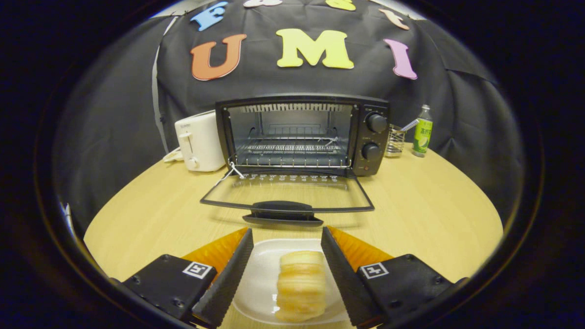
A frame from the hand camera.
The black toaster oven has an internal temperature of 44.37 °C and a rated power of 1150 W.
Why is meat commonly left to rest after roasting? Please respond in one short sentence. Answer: Resting helps the meat retain its juices when it is carved.
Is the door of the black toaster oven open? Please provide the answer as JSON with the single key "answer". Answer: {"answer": "yes"}
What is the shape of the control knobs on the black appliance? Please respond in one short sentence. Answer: The control knobs are round.
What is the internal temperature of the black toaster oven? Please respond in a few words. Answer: 44.37 °C
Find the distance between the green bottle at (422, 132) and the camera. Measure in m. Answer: 0.434 meters
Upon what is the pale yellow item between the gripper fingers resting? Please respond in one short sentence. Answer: The pale yellow item is resting on a white plate.
